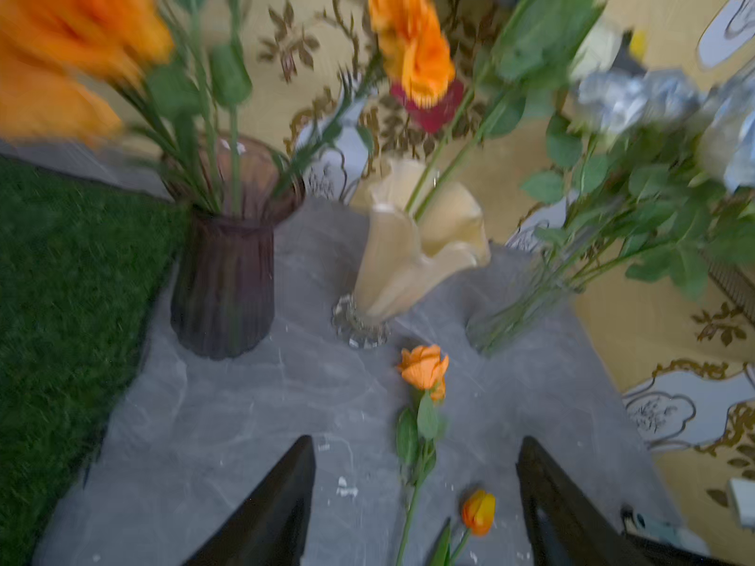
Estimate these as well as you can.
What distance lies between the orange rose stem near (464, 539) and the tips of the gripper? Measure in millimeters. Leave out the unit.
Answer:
359
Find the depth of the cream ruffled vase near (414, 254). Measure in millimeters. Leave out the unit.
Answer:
282
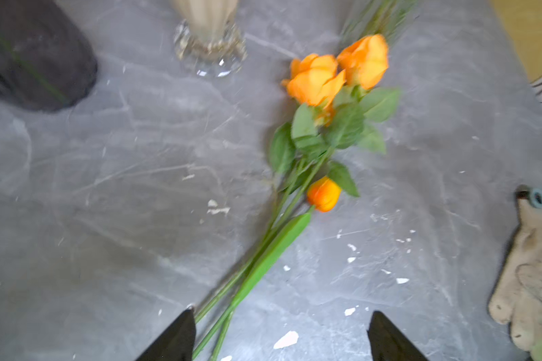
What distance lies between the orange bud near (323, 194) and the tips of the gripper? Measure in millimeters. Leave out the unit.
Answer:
177
